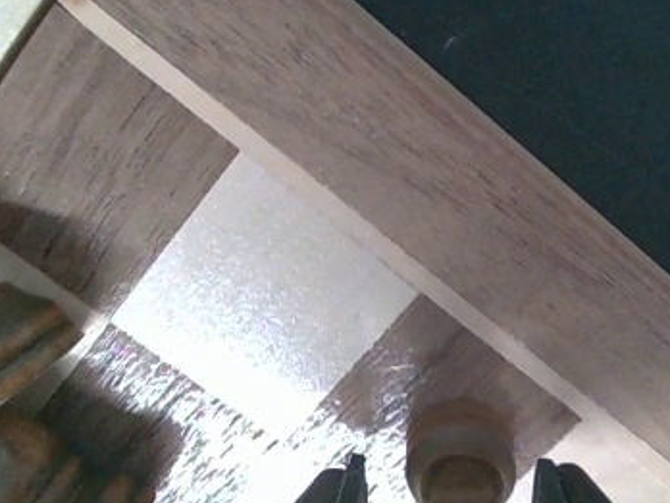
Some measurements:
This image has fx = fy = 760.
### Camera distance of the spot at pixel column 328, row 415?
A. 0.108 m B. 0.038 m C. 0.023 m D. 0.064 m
A

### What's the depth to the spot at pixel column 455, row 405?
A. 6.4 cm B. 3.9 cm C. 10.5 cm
C

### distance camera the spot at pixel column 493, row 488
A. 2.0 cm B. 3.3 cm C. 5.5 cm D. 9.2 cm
D

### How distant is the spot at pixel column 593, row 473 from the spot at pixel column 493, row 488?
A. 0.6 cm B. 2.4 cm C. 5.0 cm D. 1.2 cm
B

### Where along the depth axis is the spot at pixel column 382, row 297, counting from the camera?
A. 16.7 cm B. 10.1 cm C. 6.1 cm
B

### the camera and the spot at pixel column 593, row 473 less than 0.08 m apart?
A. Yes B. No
B

